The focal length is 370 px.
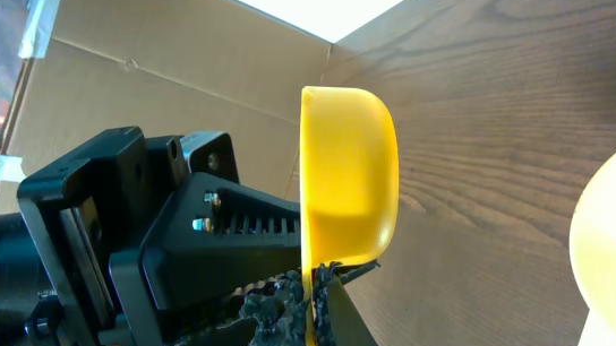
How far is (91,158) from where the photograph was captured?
107 millimetres

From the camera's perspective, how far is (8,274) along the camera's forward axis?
0.367ft

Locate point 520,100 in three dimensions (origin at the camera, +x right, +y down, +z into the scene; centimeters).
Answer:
(20.4, -7.0, 35.8)

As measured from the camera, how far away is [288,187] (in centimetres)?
91.1

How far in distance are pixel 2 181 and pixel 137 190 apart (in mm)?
823

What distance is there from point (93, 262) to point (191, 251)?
1.11 inches

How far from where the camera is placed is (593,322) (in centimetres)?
23.0

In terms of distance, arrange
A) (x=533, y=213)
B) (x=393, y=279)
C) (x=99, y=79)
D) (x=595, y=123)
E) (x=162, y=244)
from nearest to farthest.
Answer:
1. (x=162, y=244)
2. (x=595, y=123)
3. (x=533, y=213)
4. (x=393, y=279)
5. (x=99, y=79)

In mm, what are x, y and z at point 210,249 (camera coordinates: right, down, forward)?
(-29, 23, 109)

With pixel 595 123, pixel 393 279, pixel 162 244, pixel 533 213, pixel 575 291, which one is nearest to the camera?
pixel 162 244

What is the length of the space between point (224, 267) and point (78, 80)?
2.654 feet

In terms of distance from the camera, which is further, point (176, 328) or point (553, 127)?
point (553, 127)

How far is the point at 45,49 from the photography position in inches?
28.39

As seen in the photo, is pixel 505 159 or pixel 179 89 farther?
pixel 179 89

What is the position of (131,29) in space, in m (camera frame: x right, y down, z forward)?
(-0.374, -0.304, 0.767)

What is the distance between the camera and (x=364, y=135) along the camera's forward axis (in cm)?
10.0

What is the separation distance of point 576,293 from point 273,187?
2.303 ft

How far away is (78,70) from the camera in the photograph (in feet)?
2.441

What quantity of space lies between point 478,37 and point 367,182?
421mm

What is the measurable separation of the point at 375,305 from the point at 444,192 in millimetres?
169

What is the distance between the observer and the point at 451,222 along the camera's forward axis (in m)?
0.391

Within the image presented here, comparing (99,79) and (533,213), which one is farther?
(99,79)

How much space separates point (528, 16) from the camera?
14.91 inches
